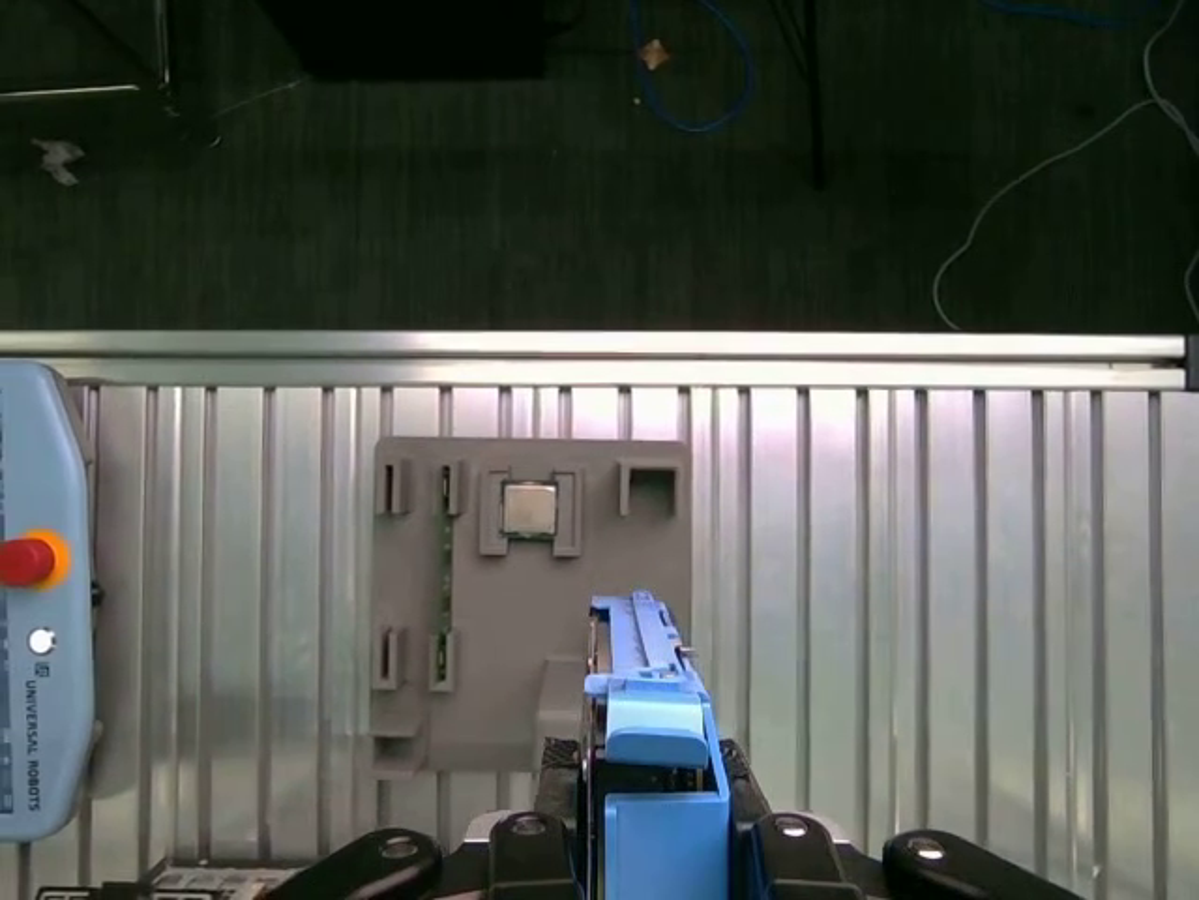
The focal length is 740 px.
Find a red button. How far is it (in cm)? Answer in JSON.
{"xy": [25, 561], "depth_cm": 42.9}
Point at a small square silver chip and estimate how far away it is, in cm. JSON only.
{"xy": [527, 512], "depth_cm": 47.2}
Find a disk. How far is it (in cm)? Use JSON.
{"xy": [656, 743], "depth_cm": 12.4}
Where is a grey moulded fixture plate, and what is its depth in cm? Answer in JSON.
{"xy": [534, 617], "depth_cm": 48.1}
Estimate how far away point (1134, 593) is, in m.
0.493
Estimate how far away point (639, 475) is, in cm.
48.3
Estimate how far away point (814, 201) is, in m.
1.328
